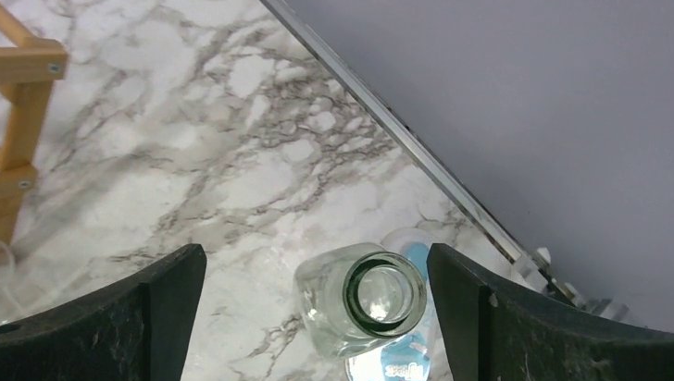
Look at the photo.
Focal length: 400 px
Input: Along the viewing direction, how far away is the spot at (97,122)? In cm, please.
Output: 40.5 centimetres.
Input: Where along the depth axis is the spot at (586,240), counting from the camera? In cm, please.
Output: 38.6 centimetres.
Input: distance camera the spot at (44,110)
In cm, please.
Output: 27.7 centimetres.
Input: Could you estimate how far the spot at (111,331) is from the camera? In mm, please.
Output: 85 millimetres.
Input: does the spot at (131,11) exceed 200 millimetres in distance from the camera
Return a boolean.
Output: True
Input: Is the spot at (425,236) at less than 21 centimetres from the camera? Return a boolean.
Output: False
